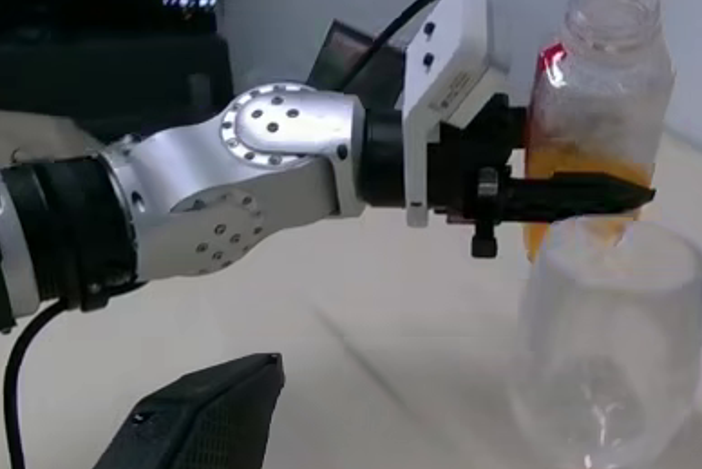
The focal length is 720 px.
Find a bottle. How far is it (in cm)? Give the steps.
Pixel: (601, 89)
Edge pixels: (538, 71), (673, 83)
Span in pixels = sqrt((673 - 538)^2 + (83 - 71)^2) = 136 px
Physical span: about 5.8 cm
Distance from the camera = focal length * physical span / span in pixels = 720 * 5.8 / 136 = 30.7 cm
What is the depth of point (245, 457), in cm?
8.6
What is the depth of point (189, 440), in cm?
7.1
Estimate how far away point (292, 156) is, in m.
0.317
